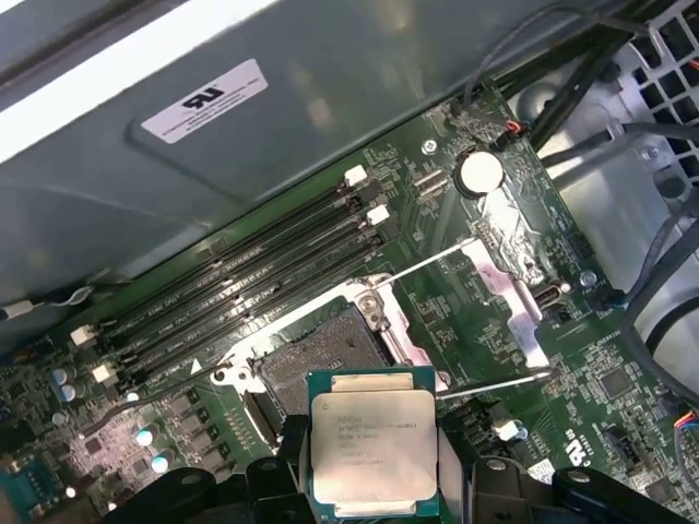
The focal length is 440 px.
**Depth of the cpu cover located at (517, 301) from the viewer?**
211 mm

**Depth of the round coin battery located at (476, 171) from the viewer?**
207 mm

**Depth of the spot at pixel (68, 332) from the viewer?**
217 mm

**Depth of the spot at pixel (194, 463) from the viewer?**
215 mm

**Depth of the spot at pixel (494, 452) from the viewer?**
205 mm

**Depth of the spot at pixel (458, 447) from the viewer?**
123 mm

